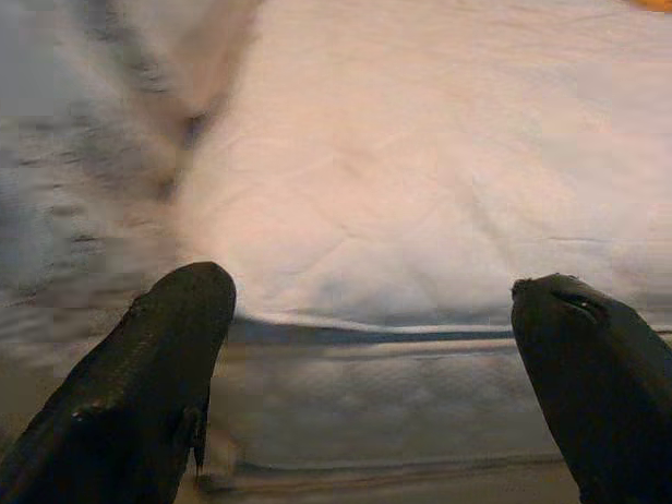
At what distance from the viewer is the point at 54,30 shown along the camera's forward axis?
277 millimetres

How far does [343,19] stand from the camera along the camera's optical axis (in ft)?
2.82

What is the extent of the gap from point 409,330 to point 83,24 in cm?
34.2

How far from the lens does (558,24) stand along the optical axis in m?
0.84

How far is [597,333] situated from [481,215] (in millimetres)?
365

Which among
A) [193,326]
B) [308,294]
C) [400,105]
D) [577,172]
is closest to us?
[193,326]

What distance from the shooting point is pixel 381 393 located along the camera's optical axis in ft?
1.46

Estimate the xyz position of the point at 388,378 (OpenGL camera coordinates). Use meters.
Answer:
(0.051, -0.121, -0.427)

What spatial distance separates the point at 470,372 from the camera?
1.426 feet

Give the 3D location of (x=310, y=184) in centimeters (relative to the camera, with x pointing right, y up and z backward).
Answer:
(-2.5, 6.6, -44.6)

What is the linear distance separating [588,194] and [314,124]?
0.31 m

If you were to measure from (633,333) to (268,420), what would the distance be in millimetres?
447

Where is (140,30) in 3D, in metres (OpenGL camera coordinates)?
(-0.170, 0.193, -0.389)

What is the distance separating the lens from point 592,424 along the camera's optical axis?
71 mm

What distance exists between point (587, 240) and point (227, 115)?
43.1cm

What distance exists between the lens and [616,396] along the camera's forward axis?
2.63 inches

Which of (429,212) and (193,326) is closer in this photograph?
(193,326)

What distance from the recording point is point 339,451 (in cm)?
52.6

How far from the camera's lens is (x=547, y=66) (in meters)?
0.68

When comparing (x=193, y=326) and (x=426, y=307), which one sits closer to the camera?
(x=193, y=326)

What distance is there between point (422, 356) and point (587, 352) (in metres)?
0.35

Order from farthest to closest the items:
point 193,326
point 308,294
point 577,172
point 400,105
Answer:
point 400,105 → point 577,172 → point 308,294 → point 193,326

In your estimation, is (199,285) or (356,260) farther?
(356,260)
